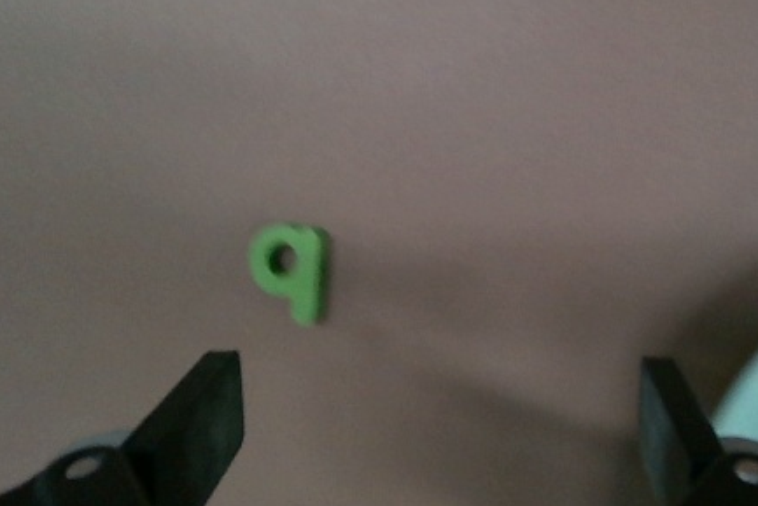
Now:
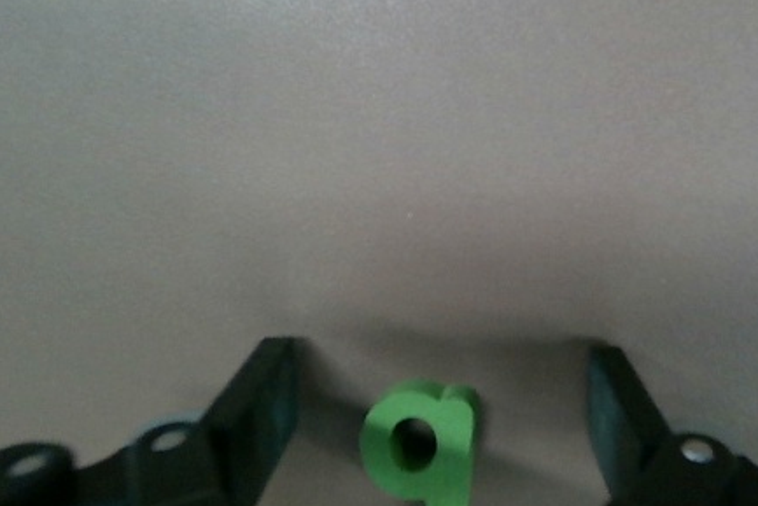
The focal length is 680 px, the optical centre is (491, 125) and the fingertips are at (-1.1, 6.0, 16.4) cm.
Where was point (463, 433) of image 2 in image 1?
[313, 252]
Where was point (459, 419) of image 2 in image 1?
[311, 243]
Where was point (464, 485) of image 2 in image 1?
[316, 286]
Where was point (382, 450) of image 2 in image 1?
[261, 261]
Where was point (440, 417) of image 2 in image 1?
[298, 241]
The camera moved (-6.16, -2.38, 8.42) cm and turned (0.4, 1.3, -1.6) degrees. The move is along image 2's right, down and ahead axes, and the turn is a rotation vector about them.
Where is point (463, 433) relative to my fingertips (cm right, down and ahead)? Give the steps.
Same point in image 1: (313, 252)
Lens distortion: small
Without the rotation = (313, 252) rotated by (-0.4, -1.3, 1.6) degrees = (293, 252)
Disparity in y = 252 - 433 = -181 px
Pixels from centre = 252 - 125 = 127 px
Depth = (focal length * move down - pixels from centre * move ahead) / disparity = (680 * (-2.38) - 127 * 8.42) / (-181) = (-1618.4 - 1069.34) / (-181) = -2687.74 / (-181) = 14.8 cm
Right of the camera = (x - centre x) * depth / focal length = (463 - 491) * 14.8 / 680 = -0.6 cm
Down from the camera = (y - centre y) * depth / focal length = (433 - 125) * 14.8 / 680 = 6.7 cm
From the fingertips = (right, down, depth) - fingertips = (-0.6, 6.7, 14.8) - (-1.1, 6.0, 16.4) = (0.5, 0.7, -1.6) cm
If I closed now, would that point be between the fingertips? yes
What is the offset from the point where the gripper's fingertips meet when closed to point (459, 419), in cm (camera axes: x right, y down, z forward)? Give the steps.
Same point in image 1: (311, 243)
Lens distortion: small
Without the rotation = (311, 243) rotated by (-0.4, -1.3, 1.6) degrees = (291, 243)
Disparity in y = 243 - 419 = -176 px
Pixels from centre = 243 - 125 = 118 px
Depth = (focal length * move down - pixels from centre * move ahead) / disparity = (680 * (-2.38) - 118 * 8.42) / (-176) = (-1618.4 - 993.56) / (-176) = -2611.96 / (-176) = 14.8 cm
Right of the camera = (x - centre x) * depth / focal length = (459 - 491) * 14.8 / 680 = -0.7 cm
Down from the camera = (y - centre y) * depth / focal length = (419 - 125) * 14.8 / 680 = 6.4 cm
From the fingertips = (right, down, depth) - fingertips = (-0.7, 6.4, 14.8) - (-1.1, 6.0, 16.4) = (0.4, 0.4, -1.6) cm
If I closed now, would that point be between the fingertips? yes
